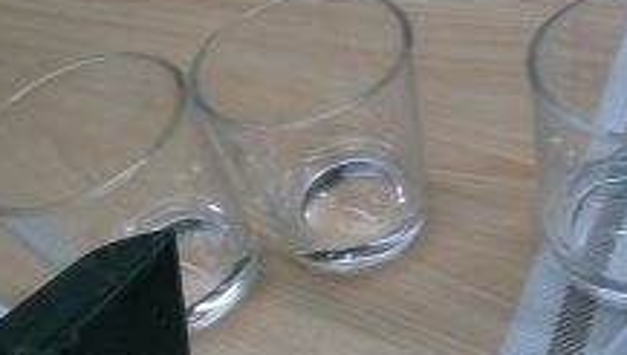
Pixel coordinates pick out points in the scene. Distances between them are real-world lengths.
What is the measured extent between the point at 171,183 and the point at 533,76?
0.11 meters

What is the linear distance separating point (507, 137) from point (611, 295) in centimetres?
9.5

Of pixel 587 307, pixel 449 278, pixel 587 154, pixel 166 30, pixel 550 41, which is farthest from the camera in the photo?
pixel 166 30

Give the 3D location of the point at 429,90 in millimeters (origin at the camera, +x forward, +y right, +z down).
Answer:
(309, 58, -43)

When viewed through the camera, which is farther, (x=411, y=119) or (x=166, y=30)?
(x=166, y=30)

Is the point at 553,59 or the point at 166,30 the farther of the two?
the point at 166,30

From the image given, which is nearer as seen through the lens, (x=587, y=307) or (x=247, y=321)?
(x=587, y=307)

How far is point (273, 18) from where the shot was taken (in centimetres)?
23.5

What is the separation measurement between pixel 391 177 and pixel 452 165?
0.06 metres

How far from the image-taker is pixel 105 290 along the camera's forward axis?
0.07 metres

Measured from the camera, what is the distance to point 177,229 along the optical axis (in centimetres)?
21.0

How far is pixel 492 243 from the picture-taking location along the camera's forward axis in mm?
237

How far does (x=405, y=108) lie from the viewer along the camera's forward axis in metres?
0.20

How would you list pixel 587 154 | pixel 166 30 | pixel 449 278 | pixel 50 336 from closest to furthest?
1. pixel 50 336
2. pixel 587 154
3. pixel 449 278
4. pixel 166 30

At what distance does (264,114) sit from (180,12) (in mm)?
209

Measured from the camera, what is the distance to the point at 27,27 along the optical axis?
46.4 cm

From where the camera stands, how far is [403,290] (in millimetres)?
234

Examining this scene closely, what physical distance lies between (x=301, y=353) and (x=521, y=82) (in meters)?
0.17

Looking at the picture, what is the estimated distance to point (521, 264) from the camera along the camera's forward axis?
0.23m

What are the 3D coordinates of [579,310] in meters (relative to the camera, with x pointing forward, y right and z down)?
(0.207, 0.093, 0.047)

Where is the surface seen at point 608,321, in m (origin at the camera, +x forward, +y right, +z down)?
(0.201, 0.101, 0.050)

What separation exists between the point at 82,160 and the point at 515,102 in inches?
7.31

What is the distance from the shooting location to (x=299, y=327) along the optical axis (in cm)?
23.7
